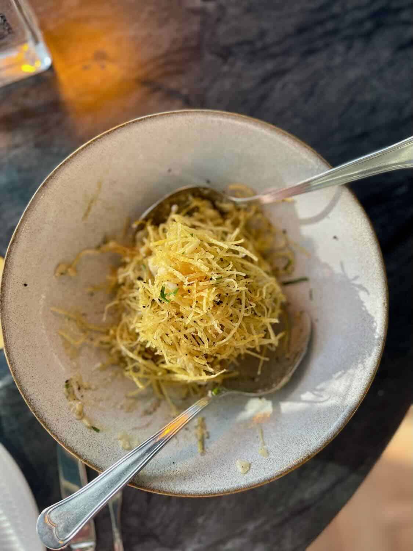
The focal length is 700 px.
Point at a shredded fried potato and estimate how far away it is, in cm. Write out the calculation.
Position in the image: (192, 295)
Endpoints: (111, 360), (279, 231)
Apparent size = sqrt((279 - 111)**2 + (360 - 231)**2) = 212 px
Actual size ~ 12.4 cm
Distance from the camera = focal length * actual size / apparent size = 700 * 12.4 / 212 = 40.9 cm
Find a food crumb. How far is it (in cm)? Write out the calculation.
Position in the image: (201, 435)
Endpoints: (201, 417), (201, 454)
Apparent size = 454 - 417 = 37 px
Actual size ~ 2.2 cm
Distance from the camera = focal length * actual size / apparent size = 700 * 2.2 / 37 = 41.6 cm
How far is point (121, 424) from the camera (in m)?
0.404
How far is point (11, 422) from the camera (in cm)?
45.5
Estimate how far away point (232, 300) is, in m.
0.399
